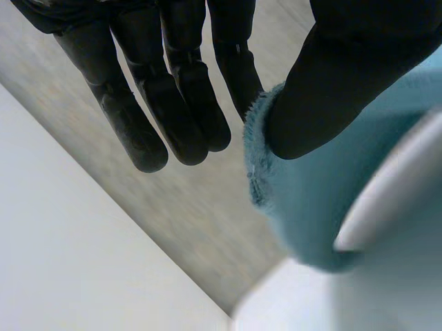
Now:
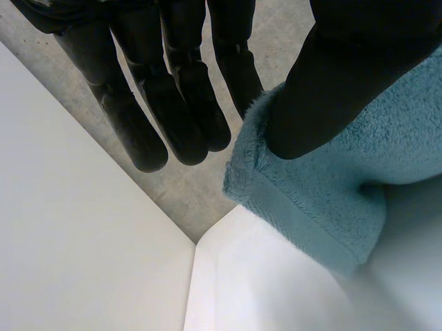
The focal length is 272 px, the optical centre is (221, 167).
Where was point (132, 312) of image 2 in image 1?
out of view
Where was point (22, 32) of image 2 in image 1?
[55, 110]
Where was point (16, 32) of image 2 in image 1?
[50, 112]
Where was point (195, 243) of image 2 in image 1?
[229, 316]
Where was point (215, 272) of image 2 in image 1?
out of view
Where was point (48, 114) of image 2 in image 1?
[78, 189]
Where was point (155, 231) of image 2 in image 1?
[188, 309]
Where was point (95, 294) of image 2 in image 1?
out of view
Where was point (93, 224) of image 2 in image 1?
[126, 315]
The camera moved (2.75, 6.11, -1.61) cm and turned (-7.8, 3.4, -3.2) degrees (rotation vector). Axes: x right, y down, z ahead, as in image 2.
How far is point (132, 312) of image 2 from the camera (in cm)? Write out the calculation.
Match in image 1: out of view, so can't triangulate
Depth ≈ 34.5 cm
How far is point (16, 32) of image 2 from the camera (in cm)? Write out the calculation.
Match in image 1: (50, 112)
Lens distortion: small
Without the rotation = (50, 112) rotated by (7.8, -3.4, 3.2) degrees = (23, 58)
Disparity in y = 58 − 32 = 26 px
Pixels from centre = 58 − 167 = -109 px
Depth = (focal length × move down − pixels from centre × move ahead) / disparity = (272 × 6.11 − (-109) × (-1.61)) / 26 = (1661.92 − 175.49) / 26 = 1486.43 / 26 = 57.2 cm
